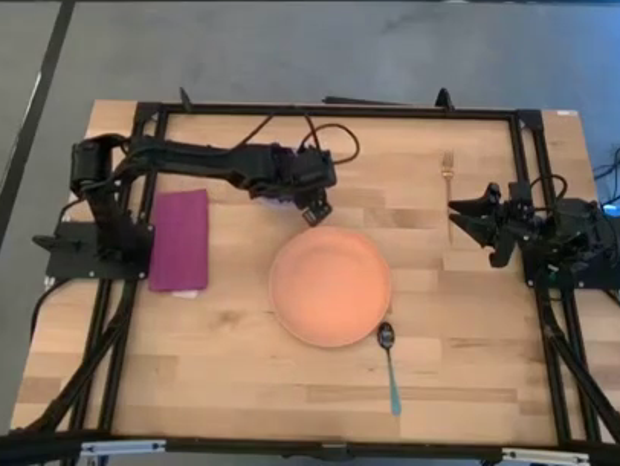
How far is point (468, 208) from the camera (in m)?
0.899
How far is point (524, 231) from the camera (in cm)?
85.0
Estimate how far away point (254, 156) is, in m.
0.784
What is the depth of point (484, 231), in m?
0.855
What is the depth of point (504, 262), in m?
0.810
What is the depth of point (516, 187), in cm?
83.6
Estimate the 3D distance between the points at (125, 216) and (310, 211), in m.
0.353
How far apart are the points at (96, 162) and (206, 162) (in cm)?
15.4
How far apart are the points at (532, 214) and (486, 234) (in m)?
0.082
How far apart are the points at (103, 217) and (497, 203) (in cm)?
69.7
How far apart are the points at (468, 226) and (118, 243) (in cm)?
64.2
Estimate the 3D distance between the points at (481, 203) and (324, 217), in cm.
29.3
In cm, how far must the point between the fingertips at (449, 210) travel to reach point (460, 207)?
2.9
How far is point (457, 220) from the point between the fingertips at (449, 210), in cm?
2.9
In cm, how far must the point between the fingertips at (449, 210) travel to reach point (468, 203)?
4.0
